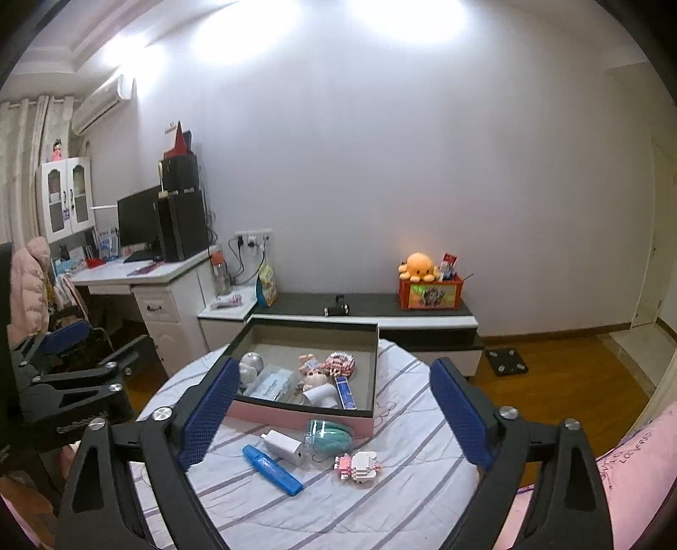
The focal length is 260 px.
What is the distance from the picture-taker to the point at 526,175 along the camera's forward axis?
1.133 meters

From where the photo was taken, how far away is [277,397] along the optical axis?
37.9cm

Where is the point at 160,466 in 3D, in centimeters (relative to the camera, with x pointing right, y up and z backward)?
(-4.7, -4.8, -4.6)

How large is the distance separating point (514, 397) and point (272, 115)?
207.8cm

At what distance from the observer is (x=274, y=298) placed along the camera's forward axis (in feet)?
4.943

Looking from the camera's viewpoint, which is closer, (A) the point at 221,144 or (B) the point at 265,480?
(B) the point at 265,480

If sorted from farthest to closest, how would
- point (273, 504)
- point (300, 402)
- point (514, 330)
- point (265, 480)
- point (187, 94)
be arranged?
point (514, 330)
point (187, 94)
point (300, 402)
point (265, 480)
point (273, 504)

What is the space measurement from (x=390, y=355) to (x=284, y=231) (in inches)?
44.39

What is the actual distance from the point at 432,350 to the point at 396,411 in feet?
2.952

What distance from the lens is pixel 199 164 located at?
134.1 centimetres

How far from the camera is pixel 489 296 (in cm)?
146.1

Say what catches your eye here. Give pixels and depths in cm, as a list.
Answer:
- bathroom scale [506, 360]: 138.2 cm
- low dark-topped cabinet [381, 305]: 138.9 cm
- orange plush [417, 267]: 125.0 cm
- blue marker [273, 470]: 27.2 cm
- white charger plug [286, 446]: 28.8 cm
- pink box [296, 417]: 33.9 cm

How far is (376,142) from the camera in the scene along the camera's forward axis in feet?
3.967

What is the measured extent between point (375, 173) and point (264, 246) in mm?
761

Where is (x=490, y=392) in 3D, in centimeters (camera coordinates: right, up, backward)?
(87.2, -56.7, -117.5)

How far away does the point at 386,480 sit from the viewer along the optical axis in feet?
0.857

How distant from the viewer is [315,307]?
1.397 meters

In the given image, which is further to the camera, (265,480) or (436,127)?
(436,127)
